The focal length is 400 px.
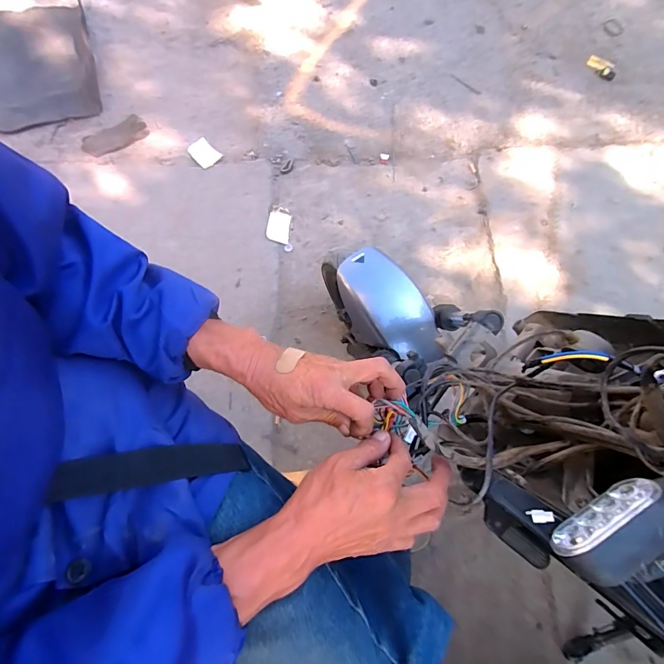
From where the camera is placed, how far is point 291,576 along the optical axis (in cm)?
31.8

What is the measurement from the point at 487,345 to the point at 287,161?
95.3 centimetres

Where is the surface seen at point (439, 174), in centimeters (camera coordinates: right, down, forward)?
(32.6, -47.7, 119.8)

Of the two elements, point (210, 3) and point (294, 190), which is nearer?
point (294, 190)

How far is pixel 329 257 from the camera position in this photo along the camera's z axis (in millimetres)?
829

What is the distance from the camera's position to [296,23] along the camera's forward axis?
132.0 centimetres

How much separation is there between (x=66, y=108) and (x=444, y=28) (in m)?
1.228

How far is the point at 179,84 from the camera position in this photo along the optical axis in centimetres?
124.0

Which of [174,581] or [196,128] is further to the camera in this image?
[196,128]

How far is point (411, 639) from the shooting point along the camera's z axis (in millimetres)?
360

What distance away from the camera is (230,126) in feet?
3.959

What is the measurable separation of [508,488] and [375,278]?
42.4cm

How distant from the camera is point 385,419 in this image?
1.402 feet

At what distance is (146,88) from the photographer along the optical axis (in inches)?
48.23

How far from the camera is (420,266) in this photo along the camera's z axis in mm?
1120

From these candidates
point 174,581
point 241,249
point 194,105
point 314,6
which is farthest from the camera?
point 314,6

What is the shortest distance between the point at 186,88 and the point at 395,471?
1.353m

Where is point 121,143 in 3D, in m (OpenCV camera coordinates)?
(-0.613, -0.549, 1.148)

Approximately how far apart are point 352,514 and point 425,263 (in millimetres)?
904

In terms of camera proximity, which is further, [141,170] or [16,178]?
[141,170]

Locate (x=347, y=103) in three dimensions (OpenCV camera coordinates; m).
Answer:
(0.048, -0.723, 1.251)

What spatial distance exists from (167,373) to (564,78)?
5.137 feet

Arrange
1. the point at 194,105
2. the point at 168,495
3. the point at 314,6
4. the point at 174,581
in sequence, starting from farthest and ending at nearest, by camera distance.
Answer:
the point at 314,6 > the point at 194,105 > the point at 168,495 > the point at 174,581
